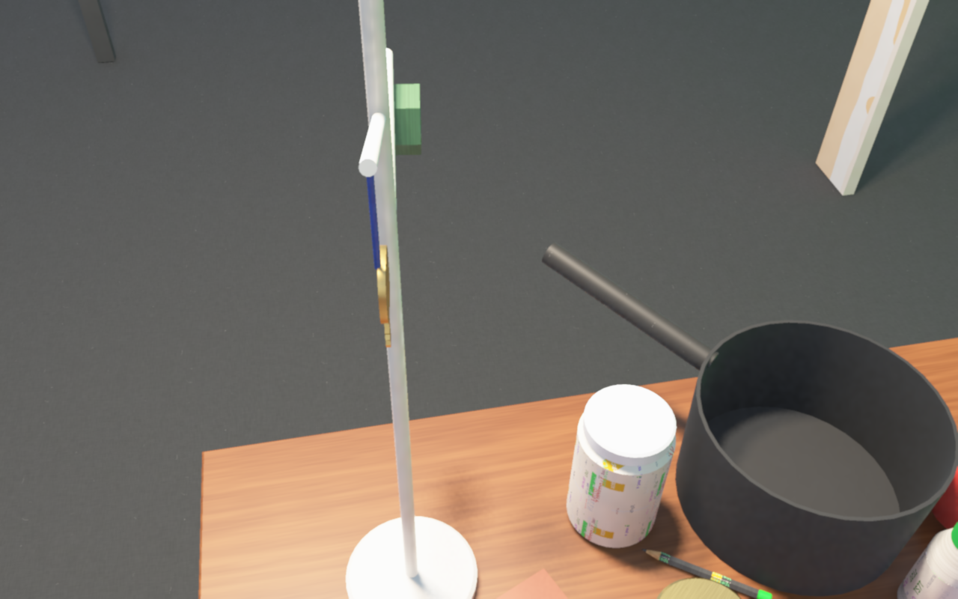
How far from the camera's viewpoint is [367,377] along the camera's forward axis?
1.800 meters

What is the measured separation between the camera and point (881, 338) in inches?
75.01

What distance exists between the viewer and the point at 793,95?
8.637ft

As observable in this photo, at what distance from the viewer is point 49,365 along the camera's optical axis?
5.935 feet

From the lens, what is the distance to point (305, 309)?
194.0 centimetres

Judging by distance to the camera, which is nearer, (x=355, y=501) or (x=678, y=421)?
(x=355, y=501)

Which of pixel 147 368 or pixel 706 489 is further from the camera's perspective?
pixel 147 368

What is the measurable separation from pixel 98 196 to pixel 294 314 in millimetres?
693

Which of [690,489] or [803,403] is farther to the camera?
[803,403]

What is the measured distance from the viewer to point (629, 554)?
72.5 cm

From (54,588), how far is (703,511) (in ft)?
3.931

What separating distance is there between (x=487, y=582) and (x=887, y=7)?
5.996 feet

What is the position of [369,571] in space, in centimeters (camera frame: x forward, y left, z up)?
(69.5, 8.7, -21.5)

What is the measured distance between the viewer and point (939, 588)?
2.134 feet

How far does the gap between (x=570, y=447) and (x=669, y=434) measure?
16.3 cm

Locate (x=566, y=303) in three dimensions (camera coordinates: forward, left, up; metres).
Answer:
(1.968, -0.196, -0.009)

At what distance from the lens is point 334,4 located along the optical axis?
3.013m
